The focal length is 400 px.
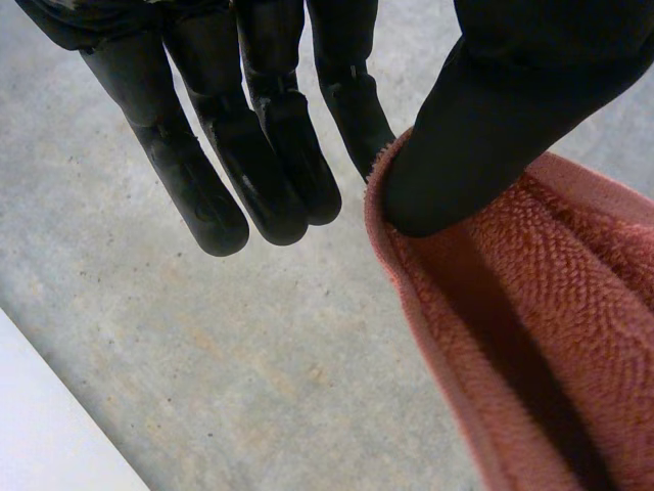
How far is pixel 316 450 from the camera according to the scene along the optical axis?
2.180ft

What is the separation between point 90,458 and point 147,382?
0.14 metres

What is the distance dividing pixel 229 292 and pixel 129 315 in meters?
0.19

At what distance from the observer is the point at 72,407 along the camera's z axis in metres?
0.68

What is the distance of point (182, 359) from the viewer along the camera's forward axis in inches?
27.91

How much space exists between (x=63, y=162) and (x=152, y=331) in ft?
1.35

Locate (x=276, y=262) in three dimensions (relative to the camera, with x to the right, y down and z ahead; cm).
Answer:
(-9.6, 2.5, 74.8)

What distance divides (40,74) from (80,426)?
0.75 m

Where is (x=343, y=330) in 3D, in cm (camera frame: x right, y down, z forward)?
(2.8, 14.5, 71.3)

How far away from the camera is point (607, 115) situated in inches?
31.87

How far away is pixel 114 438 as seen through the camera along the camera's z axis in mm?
680

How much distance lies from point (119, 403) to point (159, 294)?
199 mm

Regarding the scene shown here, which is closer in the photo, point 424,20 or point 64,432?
point 64,432

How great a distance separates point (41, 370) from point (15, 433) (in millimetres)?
129

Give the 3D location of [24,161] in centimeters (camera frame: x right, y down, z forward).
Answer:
(-63.1, -18.3, 82.5)

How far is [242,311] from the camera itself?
72.7cm

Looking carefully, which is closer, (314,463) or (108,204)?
(314,463)

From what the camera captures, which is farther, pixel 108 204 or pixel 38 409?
pixel 108 204

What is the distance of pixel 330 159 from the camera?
804mm

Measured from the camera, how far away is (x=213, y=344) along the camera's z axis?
0.71 meters

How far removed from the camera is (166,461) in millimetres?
669
